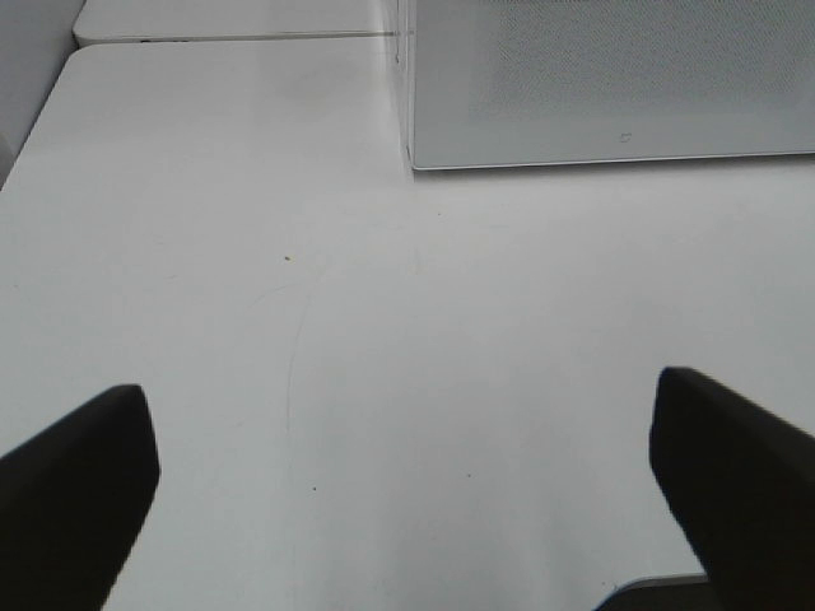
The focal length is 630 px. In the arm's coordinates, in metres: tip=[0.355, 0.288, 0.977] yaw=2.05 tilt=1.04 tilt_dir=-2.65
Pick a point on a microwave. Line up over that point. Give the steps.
Microwave: pixel (507, 82)
Spot straight below the gripper: below the picture
Gap right in the picture ≈ 0.077 m
Gap up in the picture ≈ 0.360 m
Picture right, in the arm's axes = (cos(yaw), sin(yaw)) = (cos(2.05), sin(2.05)) = (-0.461, 0.887)
Picture up, in the arm's axes = (-sin(yaw), cos(yaw)) = (-0.887, -0.461)
Move = gap right × picture right + gap up × picture up = 0.077 × (-0.461, 0.887) + 0.360 × (-0.887, -0.461) = (-0.355, -0.098) m
Goal = tip + move = (0.355, 0.288) + (-0.355, -0.098) = (0.000, 0.190) m
Distance to move = √((-0.355)² + (-0.098)²) = 0.368 m
Already lined up (within 0.02 m)? 0.368 ≥ 0.02, so no
